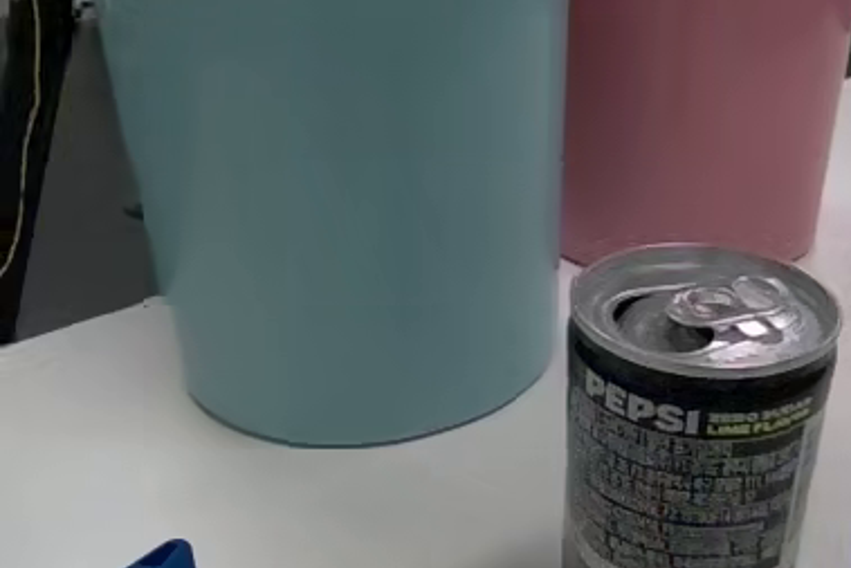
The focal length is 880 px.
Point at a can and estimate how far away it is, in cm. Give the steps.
Location: (699, 490)
Endpoints: (567, 483), (801, 512)
Size in the image = √((801 - 567)² + (512 - 483)²) = 236 px
Actual size ≈ 4.7 cm
Distance from the camera = focal length × actual size / size in the image = 880 × 4.7 / 236 = 17.5 cm
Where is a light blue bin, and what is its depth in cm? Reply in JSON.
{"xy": [315, 14], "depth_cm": 22.9}
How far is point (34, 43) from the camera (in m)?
0.619
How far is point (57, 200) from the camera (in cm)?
73.9
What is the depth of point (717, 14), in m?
0.348
